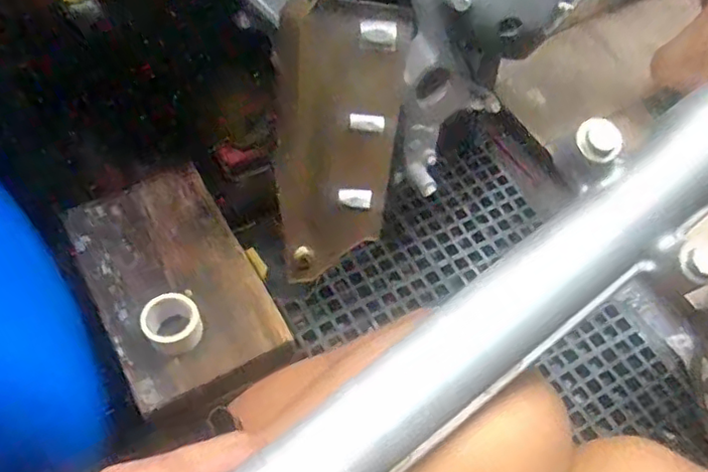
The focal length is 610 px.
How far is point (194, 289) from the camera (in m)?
0.622
